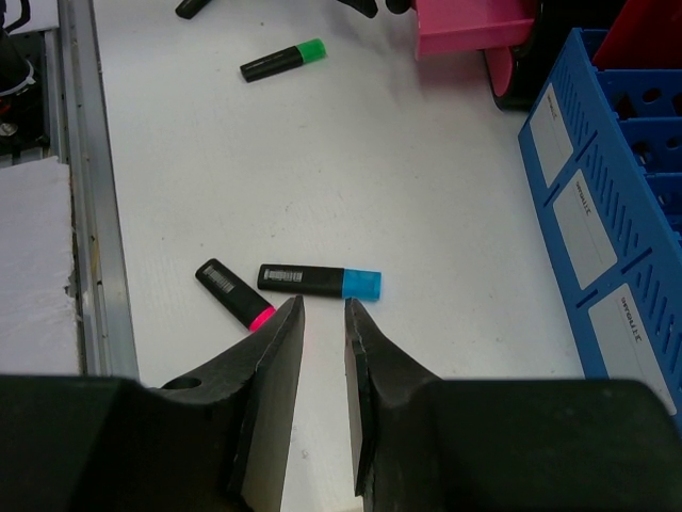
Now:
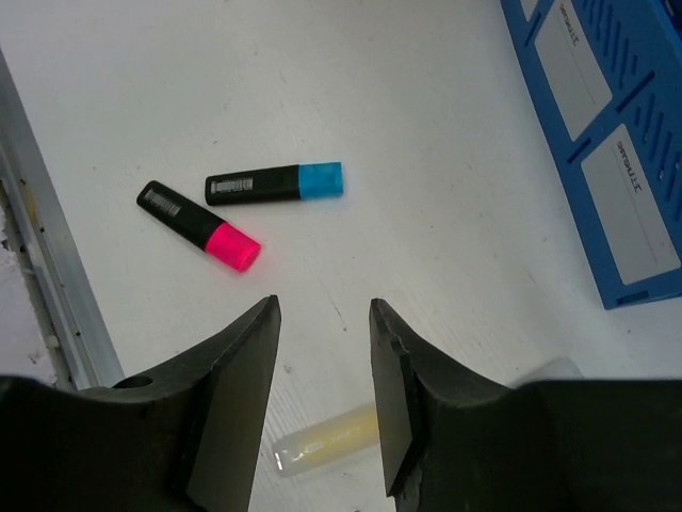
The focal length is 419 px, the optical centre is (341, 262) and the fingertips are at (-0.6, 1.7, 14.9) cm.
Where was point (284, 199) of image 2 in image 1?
[327, 295]
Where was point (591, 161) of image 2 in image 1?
[598, 309]
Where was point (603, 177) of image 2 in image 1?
[608, 325]
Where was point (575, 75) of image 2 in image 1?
[587, 237]
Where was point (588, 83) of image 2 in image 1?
[598, 246]
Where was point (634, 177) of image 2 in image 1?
[635, 329]
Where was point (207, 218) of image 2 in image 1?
[256, 300]
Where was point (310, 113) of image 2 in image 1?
[359, 227]
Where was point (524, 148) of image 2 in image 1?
[539, 288]
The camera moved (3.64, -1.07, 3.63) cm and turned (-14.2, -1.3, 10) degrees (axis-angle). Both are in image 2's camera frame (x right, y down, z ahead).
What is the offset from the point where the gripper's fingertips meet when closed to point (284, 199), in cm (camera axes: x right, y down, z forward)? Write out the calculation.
In image 1: (327, 295)
Lens distortion: small
With the camera's turn undone = (327, 295) rotated by (14.2, 1.3, -10) degrees = (333, 192)
Disparity in x = 333 - 284 = 49 px
Pixels from centre = 333 - 341 = -8 px
Depth = (focal length · move right - pixels from centre · move ahead) / disparity = (419 · 3.64 - (-8) · 3.63) / 49 = (1525.16 - (-29.04)) / 49 = 1554.2 / 49 = 31.7 cm
Right of the camera = (x - centre x) · depth / focal length = (284 - 341) · 31.7 / 419 = -4.3 cm
Down from the camera = (y - centre y) · depth / focal length = (199 - 262) · 31.7 / 419 = -4.8 cm
From the fingertips = (right, down, depth) - fingertips = (-4.3, -4.8, 31.7) - (-0.6, 1.7, 14.9) = (-3.7, -6.5, 16.8) cm
Would the fingertips close on that exact spot? no
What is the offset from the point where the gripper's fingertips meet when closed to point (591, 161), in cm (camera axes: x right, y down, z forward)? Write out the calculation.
In image 1: (598, 309)
Lens distortion: small
With the camera's turn undone = (598, 309) rotated by (14.2, 1.3, -10) degrees = (611, 157)
Disparity in x = 611 - 591 = 20 px
Pixels from centre = 611 - 341 = 270 px
Depth = (focal length · move right - pixels from centre · move ahead) / disparity = (419 · 3.64 - 270 · 3.63) / 20 = (1525.16 - 980.1) / 20 = 545.06 / 20 = 27.3 cm
Right of the camera ≈ 16.6 cm
Down from the camera ≈ -6.7 cm
From the fingertips = (right, down, depth) - fingertips = (16.6, -6.7, 27.3) - (-0.6, 1.7, 14.9) = (17.2, -8.4, 12.4) cm
Would the fingertips close on that exact spot? no
